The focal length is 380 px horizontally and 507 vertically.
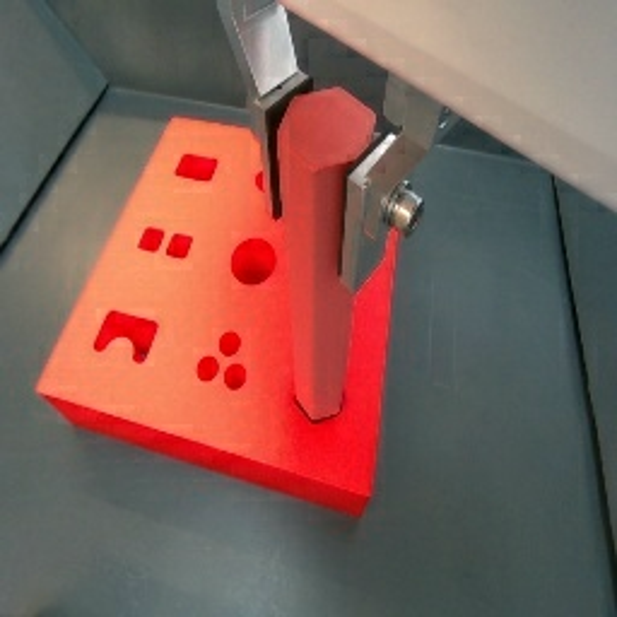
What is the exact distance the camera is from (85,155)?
41.7 centimetres

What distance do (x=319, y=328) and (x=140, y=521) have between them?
184mm

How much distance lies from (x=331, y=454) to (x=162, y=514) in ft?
0.415

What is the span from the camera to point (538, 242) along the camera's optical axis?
362 mm

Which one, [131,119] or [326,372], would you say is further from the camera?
[131,119]

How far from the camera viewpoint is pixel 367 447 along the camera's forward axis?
23.2 centimetres

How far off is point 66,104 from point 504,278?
490 mm

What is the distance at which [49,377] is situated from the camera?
0.828 ft

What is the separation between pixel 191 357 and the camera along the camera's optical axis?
258mm

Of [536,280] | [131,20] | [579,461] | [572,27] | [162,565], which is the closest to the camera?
[572,27]

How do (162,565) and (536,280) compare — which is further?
(536,280)

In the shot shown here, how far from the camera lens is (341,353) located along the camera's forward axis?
0.618 ft

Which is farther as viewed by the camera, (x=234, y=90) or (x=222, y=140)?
(x=234, y=90)

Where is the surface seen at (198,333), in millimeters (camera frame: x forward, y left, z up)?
(266, 73, -14)

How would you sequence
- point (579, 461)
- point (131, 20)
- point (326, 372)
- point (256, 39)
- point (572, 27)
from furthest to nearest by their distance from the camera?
point (131, 20), point (579, 461), point (326, 372), point (256, 39), point (572, 27)

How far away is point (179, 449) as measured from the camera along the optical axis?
0.838 feet

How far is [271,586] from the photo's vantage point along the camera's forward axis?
0.797 ft

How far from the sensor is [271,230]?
0.305 m

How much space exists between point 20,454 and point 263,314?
200mm

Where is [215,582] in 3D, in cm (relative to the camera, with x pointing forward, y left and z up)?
(24.4, 5.6, -13.4)

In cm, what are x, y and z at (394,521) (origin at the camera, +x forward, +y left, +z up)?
(25.8, -6.4, -11.1)

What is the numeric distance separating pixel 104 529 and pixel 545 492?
12.24 inches

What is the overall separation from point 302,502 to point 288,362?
0.249 feet
